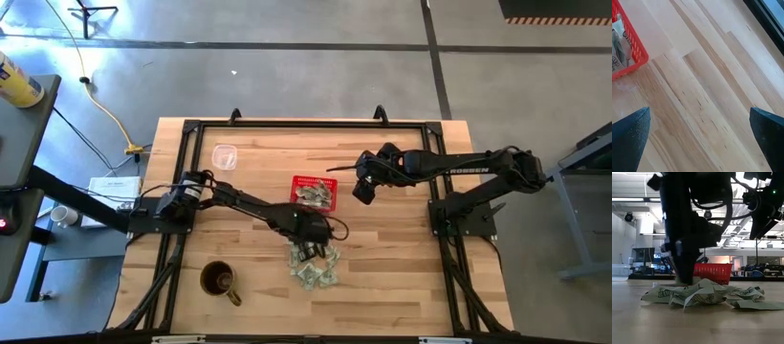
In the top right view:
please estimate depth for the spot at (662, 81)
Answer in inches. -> 9.8 inches
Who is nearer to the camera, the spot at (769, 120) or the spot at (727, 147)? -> the spot at (769, 120)
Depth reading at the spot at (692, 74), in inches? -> 10.4 inches
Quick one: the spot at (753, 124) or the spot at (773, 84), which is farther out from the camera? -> the spot at (773, 84)
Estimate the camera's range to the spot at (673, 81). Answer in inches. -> 10.0 inches
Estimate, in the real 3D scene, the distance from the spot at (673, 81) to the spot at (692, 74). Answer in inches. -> 1.4 inches
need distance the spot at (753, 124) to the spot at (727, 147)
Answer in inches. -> 6.7 inches
